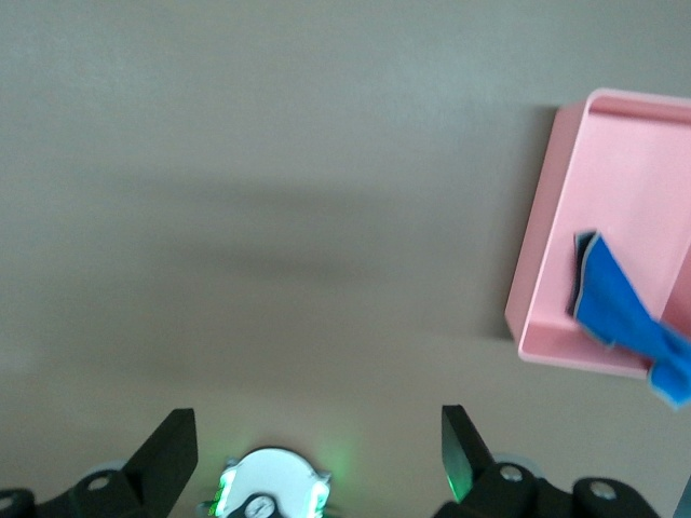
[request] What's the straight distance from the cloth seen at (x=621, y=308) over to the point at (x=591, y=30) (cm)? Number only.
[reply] 34.2
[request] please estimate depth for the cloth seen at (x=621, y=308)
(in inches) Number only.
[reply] 20.0
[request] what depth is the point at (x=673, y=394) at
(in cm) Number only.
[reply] 50.1
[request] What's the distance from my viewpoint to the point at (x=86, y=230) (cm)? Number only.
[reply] 63.2
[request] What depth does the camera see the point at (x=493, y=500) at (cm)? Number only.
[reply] 9.4
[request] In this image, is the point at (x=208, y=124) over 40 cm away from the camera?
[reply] Yep
